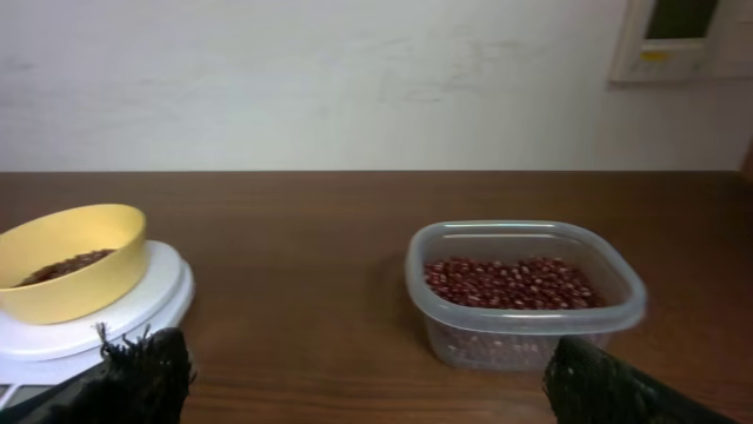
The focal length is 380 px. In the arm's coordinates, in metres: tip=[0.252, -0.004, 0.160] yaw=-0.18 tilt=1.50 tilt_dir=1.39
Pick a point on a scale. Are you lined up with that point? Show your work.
Scale: at (48, 352)
Where the gripper would land if it went straight down: below the image
Offset right in the image ≈ -0.237 m
Offset up in the image ≈ 0.122 m
Image right, in the arm's axes = (cos(yaw), sin(yaw)) = (cos(-0.18), sin(-0.18)) = (0.984, -0.179)
Image up, in the arm's axes = (-sin(yaw), cos(yaw)) = (0.179, 0.984)
Move = offset right × image right + offset up × image up = -0.237 × (0.984, -0.179) + 0.122 × (0.179, 0.984) = (-0.211, 0.162) m
Goal = tip + move = (0.252, -0.004) + (-0.211, 0.162) = (0.041, 0.158) m
Length of the move = √((-0.211)² + 0.162²) = 0.266 m
Lined up (within 0.02 m)? 0.266 ≥ 0.02, so no
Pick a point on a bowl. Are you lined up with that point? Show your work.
Bowl: at (95, 227)
Where the gripper would land if it went straight down: below the image
Offset right in the image ≈ -0.265 m
Offset up in the image ≈ 0.236 m
Image right, in the arm's axes = (cos(yaw), sin(yaw)) = (cos(-0.18), sin(-0.18)) = (0.984, -0.179)
Image up, in the arm's axes = (-sin(yaw), cos(yaw)) = (0.179, 0.984)
Move = offset right × image right + offset up × image up = -0.265 × (0.984, -0.179) + 0.236 × (0.179, 0.984) = (-0.219, 0.280) m
Goal = tip + move = (0.252, -0.004) + (-0.219, 0.280) = (0.033, 0.276) m
Length of the move = √((-0.219)² + 0.280²) = 0.355 m
Lined up (within 0.02 m)? 0.355 ≥ 0.02, so no
